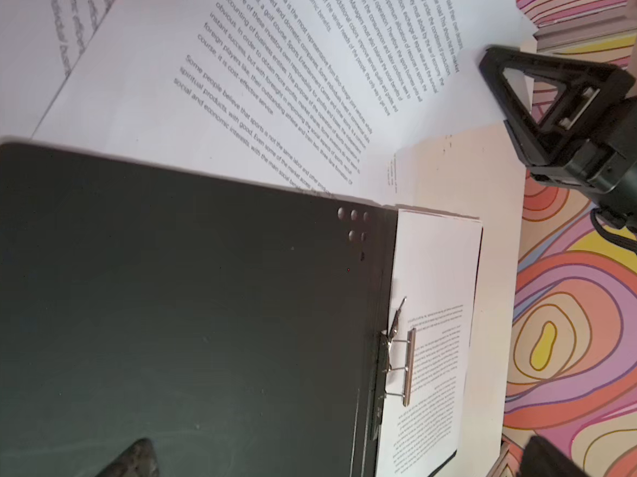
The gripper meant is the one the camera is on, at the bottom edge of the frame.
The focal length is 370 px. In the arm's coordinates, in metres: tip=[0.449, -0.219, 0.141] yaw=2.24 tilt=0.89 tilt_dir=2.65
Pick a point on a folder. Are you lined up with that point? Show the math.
Folder: at (192, 309)
Spot straight below the gripper: (137, 341)
Offset right in the picture ≈ 0.029 m
Offset up in the picture ≈ 0.009 m
Picture right, in the arm's axes = (cos(yaw), sin(yaw)) = (cos(2.24), sin(2.24)) = (-0.620, 0.784)
Picture up, in the arm's axes = (-sin(yaw), cos(yaw)) = (-0.784, -0.620)
Move = offset right * picture right + offset up * picture up = 0.029 * (-0.620, 0.784) + 0.009 * (-0.784, -0.620) = (-0.025, 0.017) m
Goal = tip + move = (0.449, -0.219) + (-0.025, 0.017) = (0.424, -0.202) m
Distance to move = sqrt((-0.025)^2 + 0.017^2) = 0.030 m
Lined up (within 0.02 m)? 0.030 >= 0.02, so no
